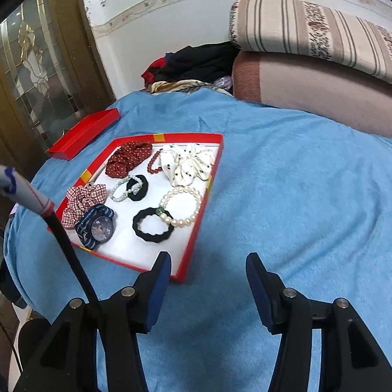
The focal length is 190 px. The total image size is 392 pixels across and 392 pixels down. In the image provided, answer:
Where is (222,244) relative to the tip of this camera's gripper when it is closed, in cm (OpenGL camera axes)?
(2.3, -1.4, -9.2)

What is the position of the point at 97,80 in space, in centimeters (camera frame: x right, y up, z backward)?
(-63.4, 74.4, -89.1)

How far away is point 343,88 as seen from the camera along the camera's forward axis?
0.339 metres

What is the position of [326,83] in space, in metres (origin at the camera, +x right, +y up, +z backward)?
(0.368, 0.339, -0.361)

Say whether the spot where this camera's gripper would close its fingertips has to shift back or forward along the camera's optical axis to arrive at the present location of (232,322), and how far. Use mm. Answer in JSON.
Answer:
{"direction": "forward", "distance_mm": 26}

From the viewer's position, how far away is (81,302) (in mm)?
65

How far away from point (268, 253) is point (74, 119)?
1.171m

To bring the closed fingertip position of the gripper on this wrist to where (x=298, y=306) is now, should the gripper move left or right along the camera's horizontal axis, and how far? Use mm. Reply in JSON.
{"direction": "right", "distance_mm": 35}

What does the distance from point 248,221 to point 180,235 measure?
0.294ft

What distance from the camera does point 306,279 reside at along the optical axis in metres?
0.163

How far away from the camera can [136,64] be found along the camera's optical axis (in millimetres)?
887

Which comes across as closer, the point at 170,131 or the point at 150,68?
the point at 170,131

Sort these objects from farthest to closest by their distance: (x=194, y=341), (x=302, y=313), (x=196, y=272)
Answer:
1. (x=196, y=272)
2. (x=194, y=341)
3. (x=302, y=313)

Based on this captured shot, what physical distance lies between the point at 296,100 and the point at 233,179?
1.288ft

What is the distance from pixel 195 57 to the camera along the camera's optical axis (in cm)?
59.1

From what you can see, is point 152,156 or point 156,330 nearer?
point 156,330

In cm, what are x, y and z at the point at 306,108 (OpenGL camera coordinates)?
(32.7, 27.3, -44.5)

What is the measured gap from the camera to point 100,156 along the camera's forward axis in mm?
374

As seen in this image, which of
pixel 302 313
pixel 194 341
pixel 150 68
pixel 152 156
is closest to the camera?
pixel 302 313

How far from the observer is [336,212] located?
0.206 metres

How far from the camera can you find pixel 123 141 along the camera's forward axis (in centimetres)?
40.9

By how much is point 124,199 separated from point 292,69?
56.1 cm

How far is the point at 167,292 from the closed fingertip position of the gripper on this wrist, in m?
0.098

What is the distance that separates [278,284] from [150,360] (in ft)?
0.546

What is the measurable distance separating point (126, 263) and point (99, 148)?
37.5 cm

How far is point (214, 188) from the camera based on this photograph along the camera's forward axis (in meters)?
0.282
